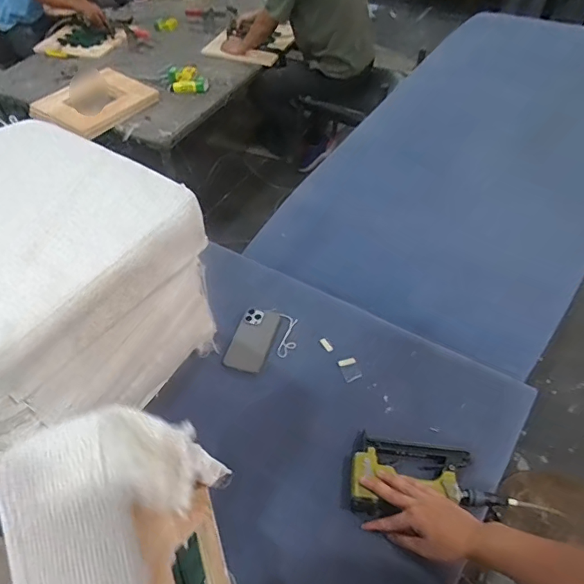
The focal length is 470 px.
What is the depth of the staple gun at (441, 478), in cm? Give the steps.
Endpoints: (349, 474), (511, 503)
Real size ≈ 28.1 cm
Size in pixels = √((511 - 349)² + (503 - 474)²) = 165 px
Depth = focal length × real size / size in pixels = 470 × 28.1 / 165 = 80.0 cm
